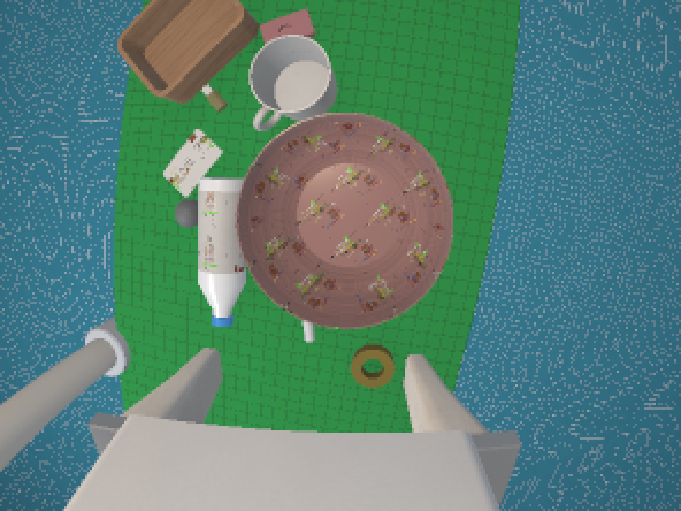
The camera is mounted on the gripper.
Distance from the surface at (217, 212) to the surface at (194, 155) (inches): 4.6
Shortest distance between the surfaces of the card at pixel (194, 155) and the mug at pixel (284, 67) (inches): 3.1
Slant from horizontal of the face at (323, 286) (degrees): 50
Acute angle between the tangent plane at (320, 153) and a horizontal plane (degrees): 46
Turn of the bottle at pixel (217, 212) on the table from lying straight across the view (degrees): 86
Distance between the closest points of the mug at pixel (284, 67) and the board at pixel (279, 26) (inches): 1.0
